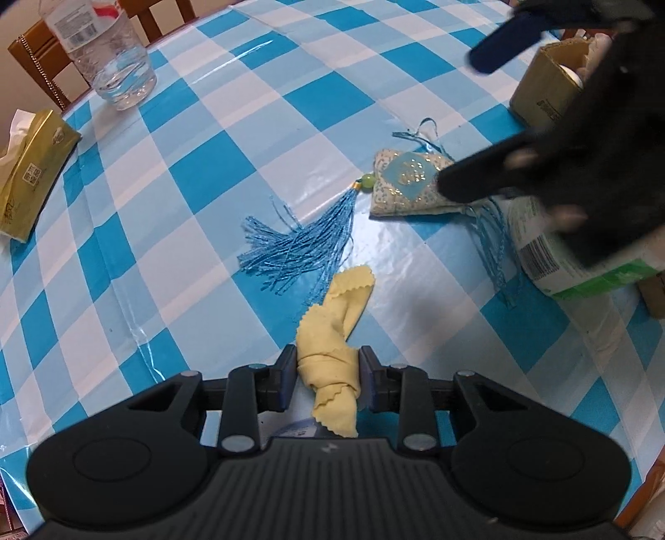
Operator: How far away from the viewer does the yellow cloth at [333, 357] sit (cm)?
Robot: 14.6 cm
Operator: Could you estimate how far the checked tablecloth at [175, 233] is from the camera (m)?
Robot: 0.200 m
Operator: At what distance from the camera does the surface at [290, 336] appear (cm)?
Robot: 18.1 cm
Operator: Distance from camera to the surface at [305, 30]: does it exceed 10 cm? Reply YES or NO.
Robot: YES
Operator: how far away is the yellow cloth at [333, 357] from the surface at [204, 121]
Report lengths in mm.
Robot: 221 mm
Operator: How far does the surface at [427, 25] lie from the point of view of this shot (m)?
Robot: 0.259 m
